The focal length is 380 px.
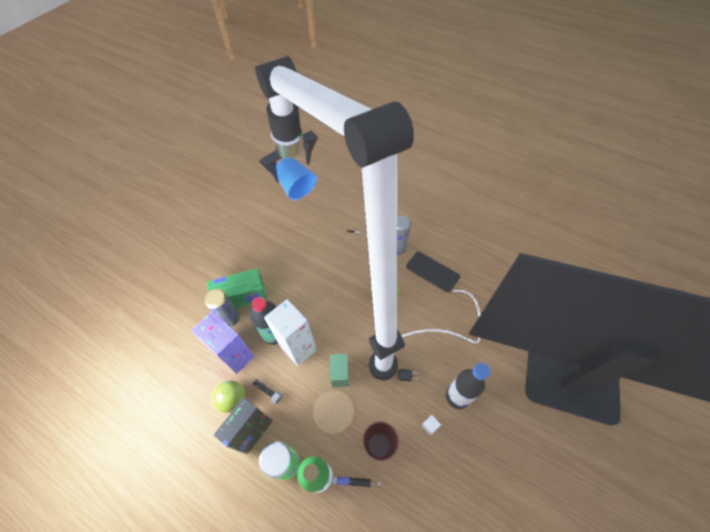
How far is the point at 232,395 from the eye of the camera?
895 millimetres

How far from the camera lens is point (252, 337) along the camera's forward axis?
1038mm

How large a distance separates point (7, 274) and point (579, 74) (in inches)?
88.10

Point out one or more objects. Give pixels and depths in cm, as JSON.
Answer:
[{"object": "box", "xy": [243, 427], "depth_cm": 77.6}, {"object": "cup", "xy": [291, 174], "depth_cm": 91.4}, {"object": "can", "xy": [279, 461], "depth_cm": 77.0}, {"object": "bottle", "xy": [467, 386], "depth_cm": 80.1}]

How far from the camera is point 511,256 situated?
3.799 ft

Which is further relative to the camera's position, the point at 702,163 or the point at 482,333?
the point at 702,163

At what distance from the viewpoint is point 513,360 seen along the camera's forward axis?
992mm

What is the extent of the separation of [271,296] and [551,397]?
0.780 m

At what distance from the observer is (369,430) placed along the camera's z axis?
0.853 m

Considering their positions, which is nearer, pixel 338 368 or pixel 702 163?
pixel 338 368

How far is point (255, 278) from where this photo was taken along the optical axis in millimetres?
1050

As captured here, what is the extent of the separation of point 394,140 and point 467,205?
91.7cm

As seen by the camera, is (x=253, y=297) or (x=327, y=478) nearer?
(x=327, y=478)

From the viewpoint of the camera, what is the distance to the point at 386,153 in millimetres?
421

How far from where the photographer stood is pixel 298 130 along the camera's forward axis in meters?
0.789

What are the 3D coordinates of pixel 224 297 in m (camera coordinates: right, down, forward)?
(-0.327, 0.079, 0.955)

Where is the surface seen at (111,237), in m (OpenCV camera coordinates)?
(-0.782, -0.091, 1.223)

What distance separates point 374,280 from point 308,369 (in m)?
0.460
